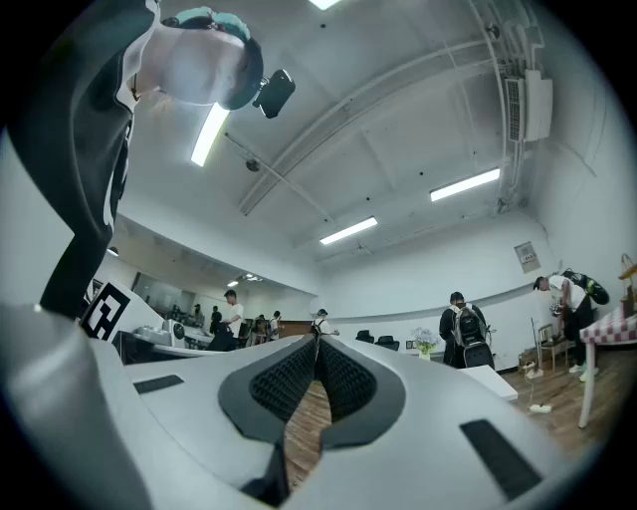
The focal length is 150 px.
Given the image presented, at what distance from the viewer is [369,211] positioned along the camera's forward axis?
296.5 cm

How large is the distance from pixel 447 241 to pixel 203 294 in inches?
309.99

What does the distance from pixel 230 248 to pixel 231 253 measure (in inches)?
4.17

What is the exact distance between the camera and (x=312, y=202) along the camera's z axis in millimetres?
2611

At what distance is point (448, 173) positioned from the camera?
192.9 cm

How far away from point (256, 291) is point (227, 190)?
15.513ft

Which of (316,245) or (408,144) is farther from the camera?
(316,245)

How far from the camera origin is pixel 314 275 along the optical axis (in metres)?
4.491

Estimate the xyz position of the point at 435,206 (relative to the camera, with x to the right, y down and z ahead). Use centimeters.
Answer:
(241.4, -109.9, 254.3)

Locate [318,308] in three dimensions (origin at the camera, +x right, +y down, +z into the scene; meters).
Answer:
(0.011, 1.460, 4.382)

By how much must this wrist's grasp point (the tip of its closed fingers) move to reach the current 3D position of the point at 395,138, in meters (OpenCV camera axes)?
(1.142, -1.837, 1.606)

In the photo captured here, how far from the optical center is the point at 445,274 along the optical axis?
255.1cm

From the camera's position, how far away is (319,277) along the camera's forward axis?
468.2 centimetres

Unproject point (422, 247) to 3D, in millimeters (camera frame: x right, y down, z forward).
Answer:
(2406, -285, 3064)

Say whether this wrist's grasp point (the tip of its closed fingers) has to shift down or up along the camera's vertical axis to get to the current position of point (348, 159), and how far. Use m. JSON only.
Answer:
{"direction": "up", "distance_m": 1.679}

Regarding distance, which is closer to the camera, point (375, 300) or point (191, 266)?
point (375, 300)

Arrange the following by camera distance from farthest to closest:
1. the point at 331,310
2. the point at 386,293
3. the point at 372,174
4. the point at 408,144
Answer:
the point at 331,310
the point at 386,293
the point at 372,174
the point at 408,144

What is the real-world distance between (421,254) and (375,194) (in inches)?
68.05

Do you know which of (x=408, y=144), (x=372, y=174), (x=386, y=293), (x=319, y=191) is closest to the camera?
(x=408, y=144)

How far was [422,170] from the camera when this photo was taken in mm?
2035

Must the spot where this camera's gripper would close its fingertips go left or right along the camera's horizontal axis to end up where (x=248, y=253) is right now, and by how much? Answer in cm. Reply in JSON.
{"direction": "left", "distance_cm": 153.6}

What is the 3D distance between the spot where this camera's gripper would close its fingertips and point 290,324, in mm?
5323

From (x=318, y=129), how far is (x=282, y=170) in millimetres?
910

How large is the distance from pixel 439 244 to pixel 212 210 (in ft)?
16.196

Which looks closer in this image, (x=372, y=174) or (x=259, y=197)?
(x=372, y=174)

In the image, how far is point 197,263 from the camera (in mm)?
5000

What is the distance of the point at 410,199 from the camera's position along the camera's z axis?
2554mm
